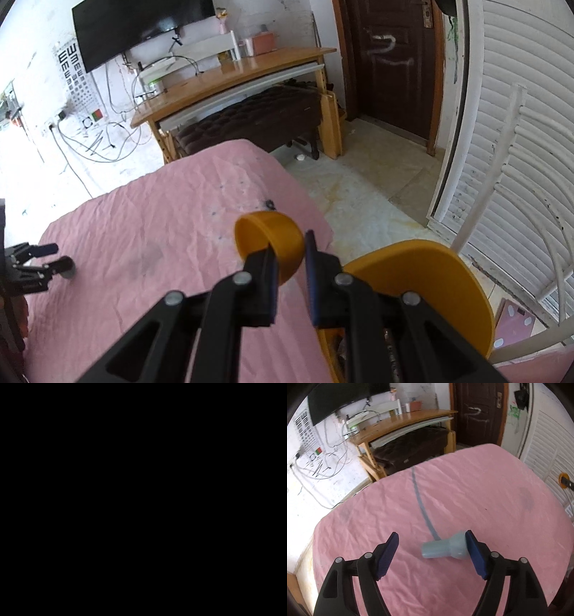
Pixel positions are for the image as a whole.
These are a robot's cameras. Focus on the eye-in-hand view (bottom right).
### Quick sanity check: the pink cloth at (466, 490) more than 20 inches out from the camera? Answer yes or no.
No.

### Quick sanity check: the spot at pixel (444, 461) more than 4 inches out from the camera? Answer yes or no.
Yes.

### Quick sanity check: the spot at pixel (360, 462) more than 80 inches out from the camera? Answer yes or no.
No.

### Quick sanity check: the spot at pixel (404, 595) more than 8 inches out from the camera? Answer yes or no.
No.

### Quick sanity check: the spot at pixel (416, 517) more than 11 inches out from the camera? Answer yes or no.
No.

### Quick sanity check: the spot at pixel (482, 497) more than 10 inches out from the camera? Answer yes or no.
No.

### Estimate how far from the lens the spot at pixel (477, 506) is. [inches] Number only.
6.2

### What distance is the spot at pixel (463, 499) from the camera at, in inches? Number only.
6.6

